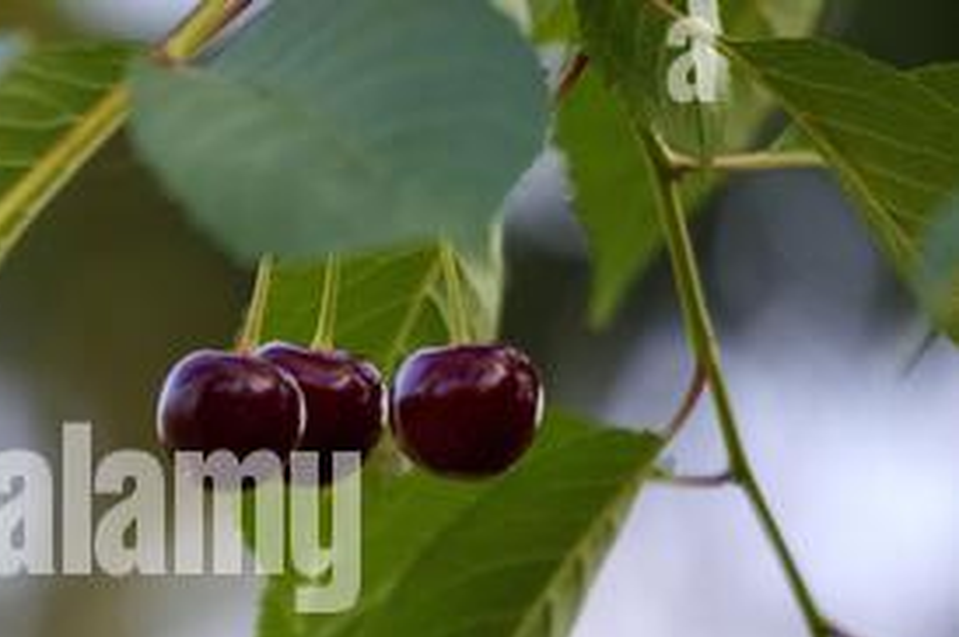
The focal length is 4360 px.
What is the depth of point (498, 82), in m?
0.461
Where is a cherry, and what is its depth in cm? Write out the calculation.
Location: (467, 407)
Edges: (393, 418), (540, 400)
Apparent span = sqrt((540 - 393)^2 + (418 - 400)^2) = 148 px
Real span ≈ 2.0 cm
Distance from the camera = focal length * real span / apparent span = 4360 * 2.0 / 148 = 58.9 cm
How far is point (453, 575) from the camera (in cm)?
59.7
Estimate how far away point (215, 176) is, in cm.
44.8
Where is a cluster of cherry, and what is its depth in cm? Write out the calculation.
Location: (351, 404)
Edges: (162, 400), (540, 411)
Apparent span = sqrt((540 - 162)^2 + (411 - 400)^2) = 378 px
Real span ≈ 5.0 cm
Distance from the camera = focal length * real span / apparent span = 4360 * 5.0 / 378 = 57.7 cm
